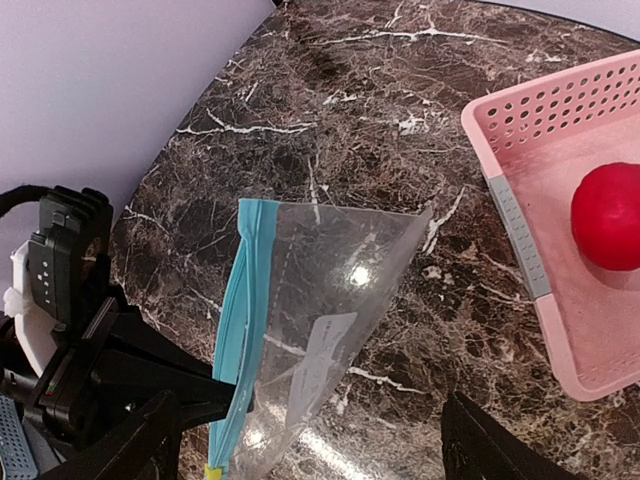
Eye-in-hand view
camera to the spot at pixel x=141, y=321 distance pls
Roughly 16.4 centimetres
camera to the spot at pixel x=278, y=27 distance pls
Roughly 53.0 centimetres
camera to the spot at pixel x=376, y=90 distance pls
Roughly 37.1 centimetres
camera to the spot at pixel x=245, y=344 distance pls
Roughly 14.4 centimetres
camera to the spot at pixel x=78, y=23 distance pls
Roughly 37.7 centimetres
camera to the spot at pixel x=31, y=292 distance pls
Roughly 10.7 centimetres
